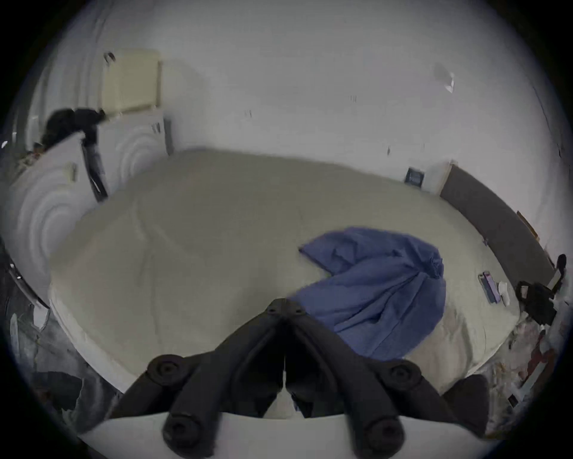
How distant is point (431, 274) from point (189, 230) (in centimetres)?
60.3

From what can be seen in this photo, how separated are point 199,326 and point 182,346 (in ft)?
0.15

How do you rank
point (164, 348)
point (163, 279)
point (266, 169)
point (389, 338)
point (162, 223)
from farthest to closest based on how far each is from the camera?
1. point (266, 169)
2. point (162, 223)
3. point (163, 279)
4. point (389, 338)
5. point (164, 348)

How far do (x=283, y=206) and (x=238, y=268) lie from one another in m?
0.25

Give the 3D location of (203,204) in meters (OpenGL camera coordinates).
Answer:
(-0.249, 0.076, -0.465)

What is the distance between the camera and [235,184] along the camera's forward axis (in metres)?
0.59

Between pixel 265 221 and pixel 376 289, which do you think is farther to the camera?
pixel 265 221

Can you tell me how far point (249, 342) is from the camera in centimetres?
6.5

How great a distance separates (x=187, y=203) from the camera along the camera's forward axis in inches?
18.13

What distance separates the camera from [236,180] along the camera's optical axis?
0.62m

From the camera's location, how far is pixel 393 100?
72.8 cm

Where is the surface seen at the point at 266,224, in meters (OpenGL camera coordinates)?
(-0.050, 0.014, -0.429)

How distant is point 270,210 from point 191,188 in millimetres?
314

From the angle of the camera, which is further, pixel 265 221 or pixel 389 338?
pixel 265 221

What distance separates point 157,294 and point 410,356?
474mm

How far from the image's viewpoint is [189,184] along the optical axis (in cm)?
56.1

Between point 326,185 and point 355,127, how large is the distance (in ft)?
1.84

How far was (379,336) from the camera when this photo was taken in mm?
211

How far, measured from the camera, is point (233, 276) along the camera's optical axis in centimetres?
30.2

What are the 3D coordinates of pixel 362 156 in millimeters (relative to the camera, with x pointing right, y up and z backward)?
(511, 501, -1003)

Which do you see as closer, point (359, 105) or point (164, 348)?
point (164, 348)

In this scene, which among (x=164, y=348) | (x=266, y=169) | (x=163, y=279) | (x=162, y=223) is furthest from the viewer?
(x=266, y=169)

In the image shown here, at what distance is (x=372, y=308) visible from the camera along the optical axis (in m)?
0.25
